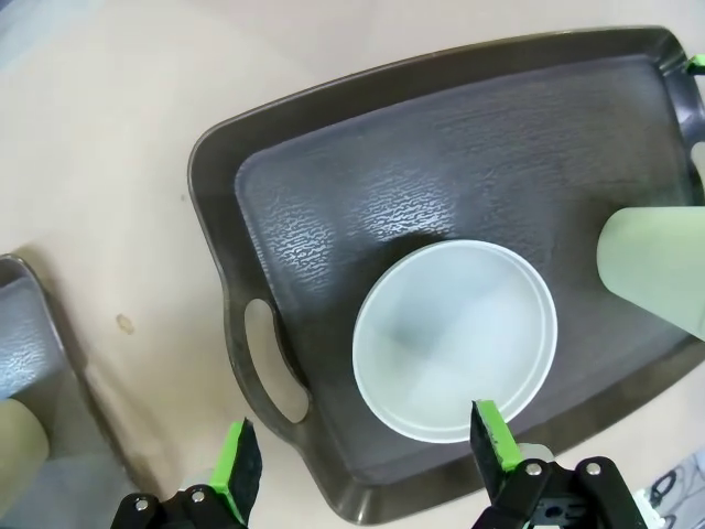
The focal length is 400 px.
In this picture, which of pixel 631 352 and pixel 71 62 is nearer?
pixel 71 62

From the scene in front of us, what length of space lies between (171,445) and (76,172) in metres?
0.198

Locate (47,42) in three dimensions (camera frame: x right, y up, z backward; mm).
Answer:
(-210, 162, -189)

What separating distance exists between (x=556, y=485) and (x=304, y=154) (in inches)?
8.11

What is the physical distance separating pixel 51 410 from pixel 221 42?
0.285m

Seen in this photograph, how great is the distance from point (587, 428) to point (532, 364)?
4.65 inches

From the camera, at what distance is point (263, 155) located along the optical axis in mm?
224

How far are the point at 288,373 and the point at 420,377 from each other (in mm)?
82

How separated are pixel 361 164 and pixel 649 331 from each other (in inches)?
11.64

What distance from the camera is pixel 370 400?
0.682 feet

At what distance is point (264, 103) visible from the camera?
22.0cm

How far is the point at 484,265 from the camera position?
0.219 metres

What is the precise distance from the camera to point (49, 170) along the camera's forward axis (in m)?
0.206

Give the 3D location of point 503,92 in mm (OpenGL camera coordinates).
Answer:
(105, 121, -236)

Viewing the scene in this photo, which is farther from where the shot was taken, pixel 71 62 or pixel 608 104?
pixel 608 104

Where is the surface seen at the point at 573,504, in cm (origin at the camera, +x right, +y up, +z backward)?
(5.9, -6.1, -8.1)

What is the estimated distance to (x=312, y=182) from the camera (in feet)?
0.756

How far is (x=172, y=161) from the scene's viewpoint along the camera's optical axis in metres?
0.218

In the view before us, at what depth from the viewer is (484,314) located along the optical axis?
0.226 m

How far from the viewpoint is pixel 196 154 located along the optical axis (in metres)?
0.199
